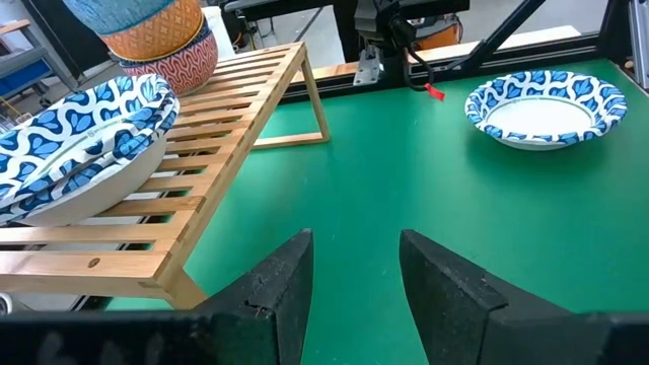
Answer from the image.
### What distance separates the point at x=83, y=80 from the camera (centimeters)? A rough figure will do.
481 cm

### Is the point at x=443, y=30 at a shallower depth than the point at x=361, y=138?
No

### What depth does the camera see the point at x=95, y=116 at (centimeters)? A rough figure will do.
29 cm

